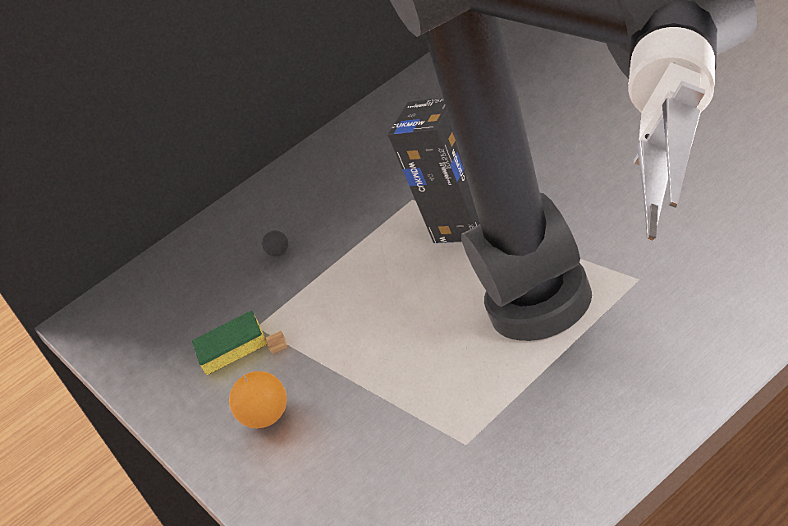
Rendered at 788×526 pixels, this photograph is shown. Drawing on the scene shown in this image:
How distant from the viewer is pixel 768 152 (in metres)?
1.555

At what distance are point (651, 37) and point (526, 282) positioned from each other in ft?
1.408

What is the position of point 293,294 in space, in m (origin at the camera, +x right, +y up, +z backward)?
(-0.141, -0.044, -1.687)

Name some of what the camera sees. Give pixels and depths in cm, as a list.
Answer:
- block (276,342): 158.6 cm
- box (434,169): 157.2 cm

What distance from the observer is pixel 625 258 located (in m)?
1.489

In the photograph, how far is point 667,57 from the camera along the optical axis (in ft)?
3.260

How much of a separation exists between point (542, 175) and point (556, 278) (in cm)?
31.2

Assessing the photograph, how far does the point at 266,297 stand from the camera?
1.706 meters

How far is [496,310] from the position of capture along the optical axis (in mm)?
1442

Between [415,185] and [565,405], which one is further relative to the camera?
[415,185]

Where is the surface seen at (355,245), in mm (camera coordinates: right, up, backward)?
(-56, 25, -1730)

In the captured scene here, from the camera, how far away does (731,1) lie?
1.053 meters

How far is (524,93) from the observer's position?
1.900 meters

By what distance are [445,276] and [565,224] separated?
256mm

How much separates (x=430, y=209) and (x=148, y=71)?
0.530 metres

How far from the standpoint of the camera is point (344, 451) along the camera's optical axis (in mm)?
1395

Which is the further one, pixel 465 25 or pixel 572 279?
pixel 572 279

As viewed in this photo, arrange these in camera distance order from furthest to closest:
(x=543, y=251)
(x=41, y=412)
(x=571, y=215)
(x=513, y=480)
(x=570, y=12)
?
(x=41, y=412)
(x=571, y=215)
(x=543, y=251)
(x=513, y=480)
(x=570, y=12)
